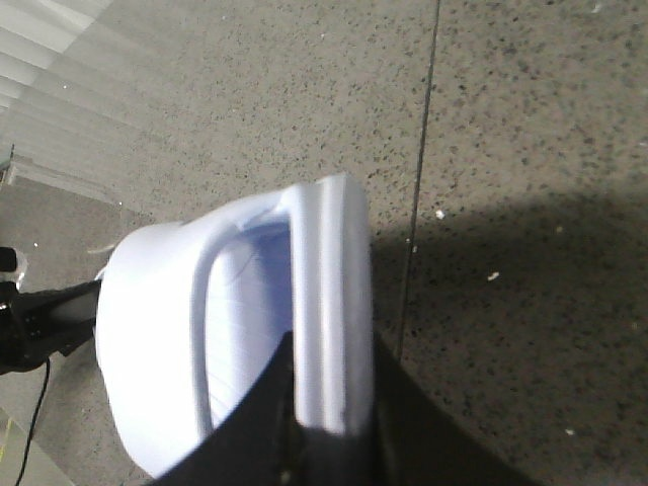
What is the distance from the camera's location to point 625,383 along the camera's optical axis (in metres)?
0.16

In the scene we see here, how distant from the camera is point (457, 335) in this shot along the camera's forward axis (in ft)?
0.68

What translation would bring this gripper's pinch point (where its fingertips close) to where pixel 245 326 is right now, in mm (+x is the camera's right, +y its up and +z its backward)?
(-26, 2, -38)

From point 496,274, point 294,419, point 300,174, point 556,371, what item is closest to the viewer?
point 294,419

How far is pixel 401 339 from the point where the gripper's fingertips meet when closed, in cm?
11.7

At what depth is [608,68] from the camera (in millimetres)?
194

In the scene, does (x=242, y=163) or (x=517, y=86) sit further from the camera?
(x=242, y=163)

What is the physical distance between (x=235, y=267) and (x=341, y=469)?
0.08m

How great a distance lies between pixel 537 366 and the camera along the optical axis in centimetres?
18.2

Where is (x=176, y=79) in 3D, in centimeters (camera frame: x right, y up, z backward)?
(-14.7, 15.5, -51.3)

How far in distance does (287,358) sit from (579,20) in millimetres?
195

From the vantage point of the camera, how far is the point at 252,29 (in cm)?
42.1

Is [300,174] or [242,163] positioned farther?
[242,163]

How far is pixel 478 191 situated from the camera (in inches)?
8.66

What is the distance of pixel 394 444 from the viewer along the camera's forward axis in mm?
69

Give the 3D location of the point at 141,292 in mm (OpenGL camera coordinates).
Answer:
(-57, -19, -160)

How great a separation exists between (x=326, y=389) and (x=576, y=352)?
0.13 meters

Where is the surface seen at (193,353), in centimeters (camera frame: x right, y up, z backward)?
(-3.6, -3.5, -14.2)

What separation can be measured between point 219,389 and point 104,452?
30.9 cm

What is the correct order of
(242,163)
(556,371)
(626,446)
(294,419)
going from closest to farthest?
(294,419) → (626,446) → (556,371) → (242,163)

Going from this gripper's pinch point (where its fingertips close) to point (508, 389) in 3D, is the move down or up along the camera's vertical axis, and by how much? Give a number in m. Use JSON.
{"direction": "down", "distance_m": 0.027}

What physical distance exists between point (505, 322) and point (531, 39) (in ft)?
0.41

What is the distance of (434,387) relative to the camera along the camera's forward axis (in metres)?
0.21

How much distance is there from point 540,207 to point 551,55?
68 millimetres

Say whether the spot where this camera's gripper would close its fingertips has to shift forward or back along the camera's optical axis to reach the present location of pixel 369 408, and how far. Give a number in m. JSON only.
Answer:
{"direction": "back", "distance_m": 0.034}

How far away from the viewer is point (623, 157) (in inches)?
7.13
